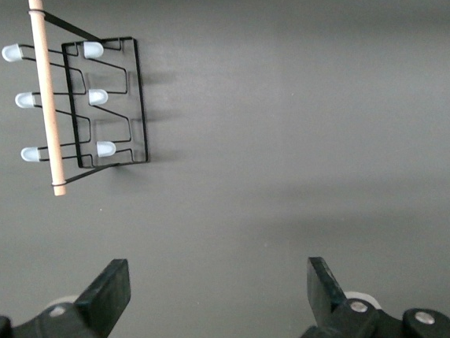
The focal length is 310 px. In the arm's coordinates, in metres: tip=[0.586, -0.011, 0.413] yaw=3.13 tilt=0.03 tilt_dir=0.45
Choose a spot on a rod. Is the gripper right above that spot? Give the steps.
Rod: pixel (37, 16)
Going straight down, the gripper lands at: (239, 172)
Error right in the picture ≈ -0.244 m
Error up in the picture ≈ 0.225 m
Picture right, in the arm's axes = (cos(yaw), sin(yaw)) = (cos(3.13), sin(3.13)) = (-1.000, 0.012)
Picture up, in the arm's axes = (-sin(yaw), cos(yaw)) = (-0.012, -1.000)
Move = error right * picture right + error up * picture up = -0.244 * (-1.000, 0.012) + 0.225 * (-0.012, -1.000) = (0.241, -0.228) m
New position = tip + move = (0.586, -0.011) + (0.241, -0.228) = (0.827, -0.239) m
Length of the move = sqrt(0.241^2 + (-0.228)^2) = 0.332 m
Lined up (within 0.02 m)? 0.332 >= 0.02, so no
